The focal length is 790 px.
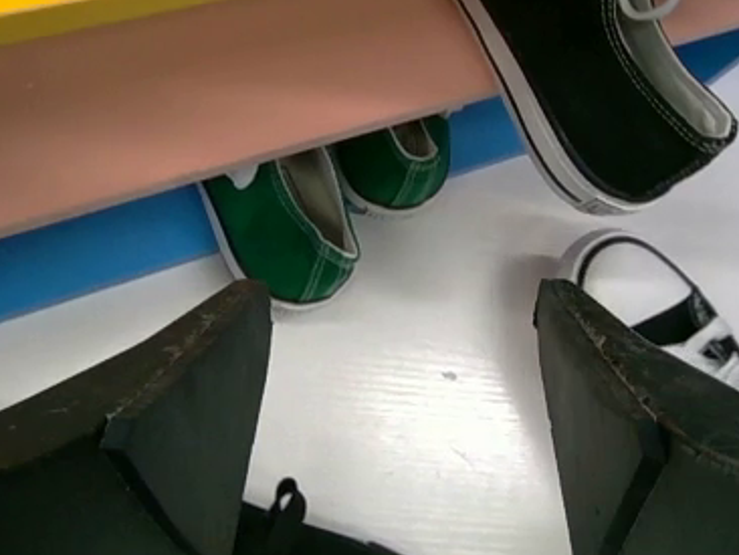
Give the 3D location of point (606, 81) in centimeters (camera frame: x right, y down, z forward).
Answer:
(9.1, -7.5, 29.3)

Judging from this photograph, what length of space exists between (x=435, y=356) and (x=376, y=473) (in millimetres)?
72

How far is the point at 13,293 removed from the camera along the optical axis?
410 millimetres

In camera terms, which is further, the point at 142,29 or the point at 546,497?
the point at 546,497

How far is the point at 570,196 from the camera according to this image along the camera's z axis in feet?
1.062

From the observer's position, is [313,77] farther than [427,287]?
No

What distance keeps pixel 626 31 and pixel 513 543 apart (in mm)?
283

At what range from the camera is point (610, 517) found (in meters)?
0.094

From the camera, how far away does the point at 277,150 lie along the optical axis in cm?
31.7

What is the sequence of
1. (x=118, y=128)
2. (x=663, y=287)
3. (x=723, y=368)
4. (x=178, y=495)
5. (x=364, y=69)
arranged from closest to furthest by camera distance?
(x=178, y=495) < (x=118, y=128) < (x=364, y=69) < (x=723, y=368) < (x=663, y=287)

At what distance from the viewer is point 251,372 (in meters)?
0.140

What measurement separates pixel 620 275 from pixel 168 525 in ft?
1.436

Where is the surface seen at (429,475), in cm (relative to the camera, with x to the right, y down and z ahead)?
(3.3, 10.7, 44.1)

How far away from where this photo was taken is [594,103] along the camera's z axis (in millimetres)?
298

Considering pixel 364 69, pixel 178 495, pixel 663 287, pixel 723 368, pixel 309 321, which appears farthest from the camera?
pixel 663 287

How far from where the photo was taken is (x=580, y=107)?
302mm

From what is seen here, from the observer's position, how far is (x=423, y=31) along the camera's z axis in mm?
341

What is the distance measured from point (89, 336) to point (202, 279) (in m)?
0.063

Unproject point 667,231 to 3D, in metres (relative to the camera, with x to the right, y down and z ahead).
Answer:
(0.198, -0.031, 0.510)

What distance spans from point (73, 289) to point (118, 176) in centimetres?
13.8

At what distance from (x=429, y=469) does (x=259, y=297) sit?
1.039 feet

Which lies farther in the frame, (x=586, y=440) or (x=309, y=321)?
(x=309, y=321)

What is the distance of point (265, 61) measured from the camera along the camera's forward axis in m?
0.322
